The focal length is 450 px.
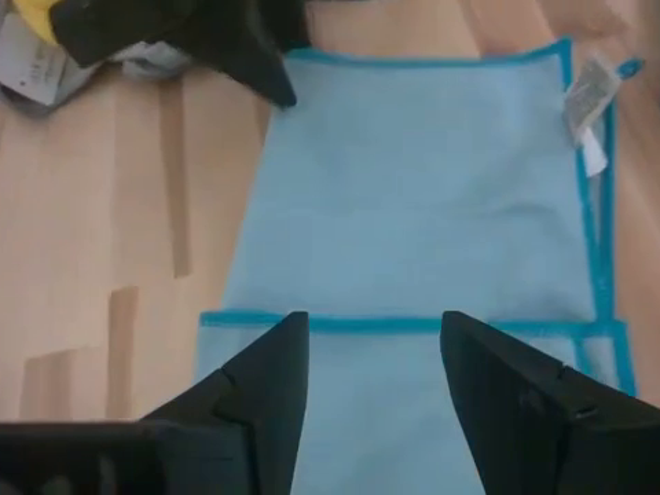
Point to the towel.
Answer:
[414, 193]

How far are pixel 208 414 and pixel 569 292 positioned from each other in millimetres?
182

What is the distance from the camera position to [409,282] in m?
0.21

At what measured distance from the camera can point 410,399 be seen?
186 millimetres

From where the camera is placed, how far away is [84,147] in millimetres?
269

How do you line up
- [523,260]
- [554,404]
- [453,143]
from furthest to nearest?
1. [453,143]
2. [523,260]
3. [554,404]

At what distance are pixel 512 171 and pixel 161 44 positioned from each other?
0.705 ft

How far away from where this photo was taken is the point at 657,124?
0.728 ft

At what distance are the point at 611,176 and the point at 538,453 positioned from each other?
193 millimetres

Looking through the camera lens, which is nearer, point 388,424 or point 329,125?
point 388,424

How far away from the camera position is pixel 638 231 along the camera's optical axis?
201 mm

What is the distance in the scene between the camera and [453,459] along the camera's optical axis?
0.17 metres

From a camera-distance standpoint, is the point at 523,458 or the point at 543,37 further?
the point at 543,37

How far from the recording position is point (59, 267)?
0.24 m

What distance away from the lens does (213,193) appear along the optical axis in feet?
0.79

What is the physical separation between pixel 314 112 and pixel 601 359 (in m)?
0.19

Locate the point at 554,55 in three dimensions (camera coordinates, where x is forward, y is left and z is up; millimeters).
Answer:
(248, -126, 107)

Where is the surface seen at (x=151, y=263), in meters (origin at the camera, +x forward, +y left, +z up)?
(0.230, 0.092, -0.008)
